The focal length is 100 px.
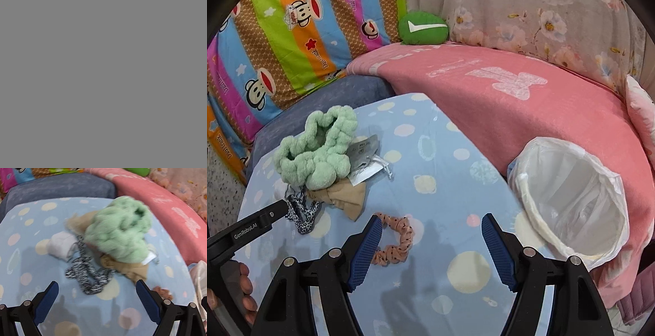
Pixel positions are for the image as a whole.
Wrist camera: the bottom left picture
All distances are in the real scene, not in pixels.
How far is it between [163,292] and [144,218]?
17.3 cm

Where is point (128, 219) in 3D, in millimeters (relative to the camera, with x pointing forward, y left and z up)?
(150, -39, 50)

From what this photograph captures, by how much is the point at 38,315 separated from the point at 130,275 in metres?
0.186

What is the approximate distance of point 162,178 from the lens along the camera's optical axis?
785 mm

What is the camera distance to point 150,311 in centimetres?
7.5

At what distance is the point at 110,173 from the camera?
625mm

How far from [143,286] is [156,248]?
9.36 inches

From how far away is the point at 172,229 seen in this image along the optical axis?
0.422 metres

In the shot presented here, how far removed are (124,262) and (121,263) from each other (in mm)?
17

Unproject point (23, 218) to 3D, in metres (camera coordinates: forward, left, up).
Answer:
(0.270, 0.278, 0.120)

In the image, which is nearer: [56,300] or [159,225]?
[56,300]

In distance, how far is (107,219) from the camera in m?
0.131

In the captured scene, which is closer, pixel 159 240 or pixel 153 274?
pixel 153 274

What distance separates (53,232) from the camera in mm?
255

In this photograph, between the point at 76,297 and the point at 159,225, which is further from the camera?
the point at 159,225

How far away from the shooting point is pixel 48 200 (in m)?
0.349

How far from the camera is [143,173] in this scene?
86.0 cm
